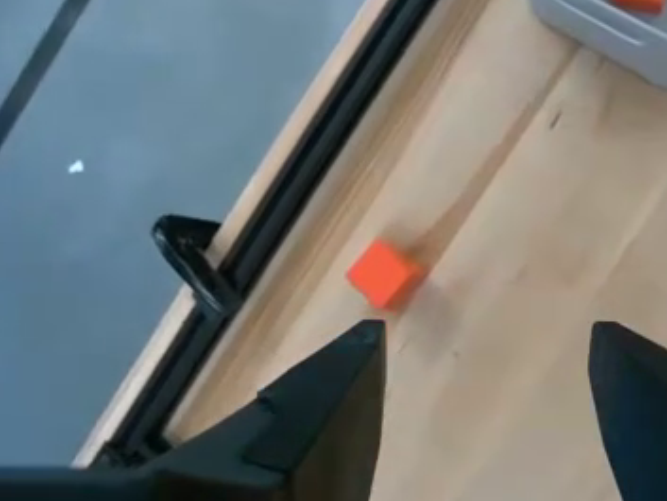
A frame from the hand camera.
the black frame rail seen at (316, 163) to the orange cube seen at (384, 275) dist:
9 cm.
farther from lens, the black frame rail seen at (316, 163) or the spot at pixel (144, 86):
The spot at pixel (144, 86).
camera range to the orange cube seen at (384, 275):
36 cm.
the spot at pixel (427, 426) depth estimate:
36 cm.
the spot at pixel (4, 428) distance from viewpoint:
171 cm.
